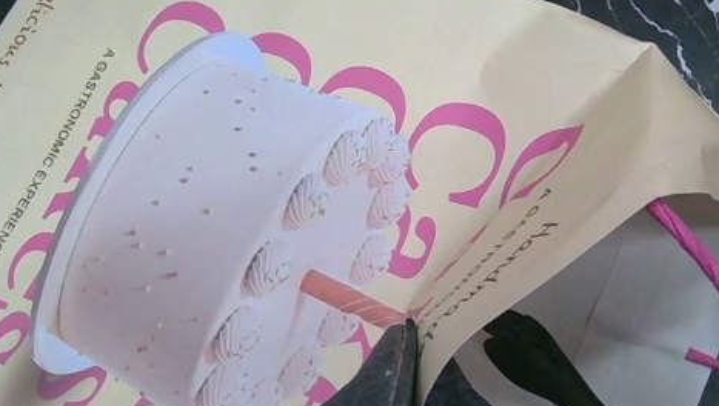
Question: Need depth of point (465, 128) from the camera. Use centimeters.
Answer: Looks like 18.1 centimeters.

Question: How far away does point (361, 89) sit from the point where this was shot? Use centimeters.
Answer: 19.7 centimeters or so.

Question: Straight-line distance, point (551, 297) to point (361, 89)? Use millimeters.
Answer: That's roughly 135 millimeters.

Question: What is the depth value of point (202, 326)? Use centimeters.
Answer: Approximately 14.3 centimeters.

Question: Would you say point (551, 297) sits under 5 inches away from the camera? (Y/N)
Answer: N

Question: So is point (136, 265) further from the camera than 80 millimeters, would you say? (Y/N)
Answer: Y

